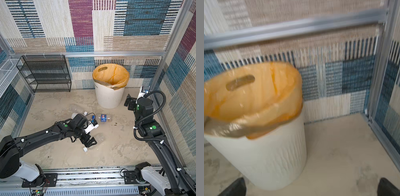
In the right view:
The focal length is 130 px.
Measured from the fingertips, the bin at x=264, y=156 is 23.8 cm away.
